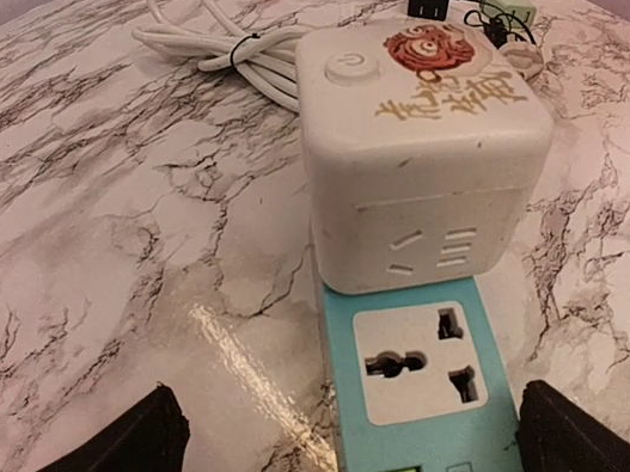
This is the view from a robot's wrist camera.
Query: The teal power strip never gets reached by a sideways scan starting at the image centre if the scan goes which way, right or left?
Result: left
Query: If the camera had to face away from the white plug cube near column 426, row 134, which way would it rotate, left or right?
Result: left
Query: Which side of the frame, right or left, is free of the teal power strip?
Result: left
